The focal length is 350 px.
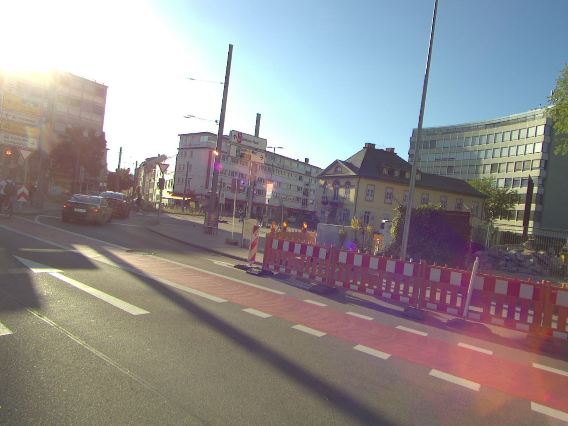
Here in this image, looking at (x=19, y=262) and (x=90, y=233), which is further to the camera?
(x=90, y=233)

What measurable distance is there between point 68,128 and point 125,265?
62384mm

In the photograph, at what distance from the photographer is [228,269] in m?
10.1

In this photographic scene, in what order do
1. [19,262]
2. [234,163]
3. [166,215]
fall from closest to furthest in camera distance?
[19,262], [166,215], [234,163]

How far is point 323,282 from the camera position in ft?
28.5

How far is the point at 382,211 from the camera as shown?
56797 mm

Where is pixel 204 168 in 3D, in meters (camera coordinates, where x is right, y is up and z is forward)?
(-16.19, 8.76, 72.11)

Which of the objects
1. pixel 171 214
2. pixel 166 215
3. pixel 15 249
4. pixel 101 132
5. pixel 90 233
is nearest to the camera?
pixel 15 249

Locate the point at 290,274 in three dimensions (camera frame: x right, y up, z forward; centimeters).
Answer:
(18, -158, 936)

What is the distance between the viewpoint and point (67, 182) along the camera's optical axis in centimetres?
5900

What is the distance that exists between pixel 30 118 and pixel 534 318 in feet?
84.4

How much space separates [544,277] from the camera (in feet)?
48.5

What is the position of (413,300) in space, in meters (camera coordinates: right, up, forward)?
(2.78, -1.81, 7.43)

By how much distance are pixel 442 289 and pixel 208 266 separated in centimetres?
695

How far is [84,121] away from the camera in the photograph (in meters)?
61.6

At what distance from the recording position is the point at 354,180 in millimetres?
55634

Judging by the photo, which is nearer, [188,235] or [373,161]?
[188,235]

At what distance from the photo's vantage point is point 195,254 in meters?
12.7

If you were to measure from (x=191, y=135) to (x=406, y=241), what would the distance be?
7063 cm

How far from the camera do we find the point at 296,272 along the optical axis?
924cm

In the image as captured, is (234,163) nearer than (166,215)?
No

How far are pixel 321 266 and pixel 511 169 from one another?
2975 inches

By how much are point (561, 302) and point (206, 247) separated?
11466mm
